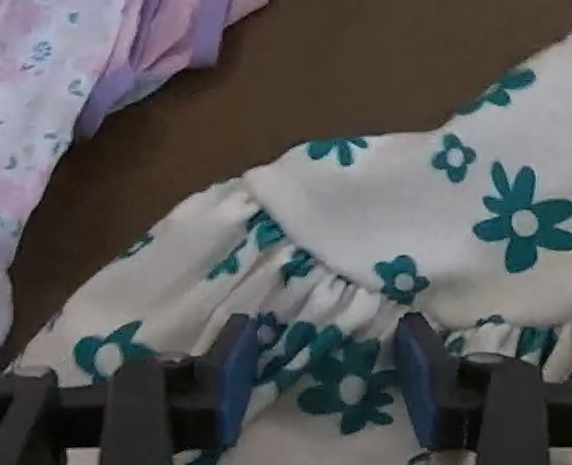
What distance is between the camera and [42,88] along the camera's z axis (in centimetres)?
24.6

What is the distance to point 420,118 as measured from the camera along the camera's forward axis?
222mm

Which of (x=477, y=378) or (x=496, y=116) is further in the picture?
(x=496, y=116)

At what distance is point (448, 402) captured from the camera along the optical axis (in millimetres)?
101

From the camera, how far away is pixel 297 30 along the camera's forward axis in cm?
26.6

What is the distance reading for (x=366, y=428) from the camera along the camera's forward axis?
15.4 cm

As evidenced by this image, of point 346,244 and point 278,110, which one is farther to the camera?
point 278,110

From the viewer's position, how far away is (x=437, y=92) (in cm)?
22.5

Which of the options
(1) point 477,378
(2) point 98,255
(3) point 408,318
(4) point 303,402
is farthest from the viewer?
(2) point 98,255

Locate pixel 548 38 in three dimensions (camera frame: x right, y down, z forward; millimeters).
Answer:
(100, -74, 222)

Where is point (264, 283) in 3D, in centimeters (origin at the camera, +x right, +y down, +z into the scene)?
(-0.6, 1.4, 16.9)

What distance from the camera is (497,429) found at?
3.18 inches

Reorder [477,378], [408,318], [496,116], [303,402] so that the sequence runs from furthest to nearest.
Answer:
[496,116] → [303,402] → [408,318] → [477,378]

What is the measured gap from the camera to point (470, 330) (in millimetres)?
155

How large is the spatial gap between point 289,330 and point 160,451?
0.089 metres

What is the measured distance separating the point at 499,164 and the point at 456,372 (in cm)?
9.0

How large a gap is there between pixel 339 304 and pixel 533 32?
139mm

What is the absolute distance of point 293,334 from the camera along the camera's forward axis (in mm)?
164

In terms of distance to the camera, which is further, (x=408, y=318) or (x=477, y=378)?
(x=408, y=318)

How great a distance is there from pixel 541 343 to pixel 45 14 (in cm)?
24.0

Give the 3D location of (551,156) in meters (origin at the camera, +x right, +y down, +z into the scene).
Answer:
(0.079, -0.022, 0.177)

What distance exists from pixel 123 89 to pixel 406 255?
148 mm
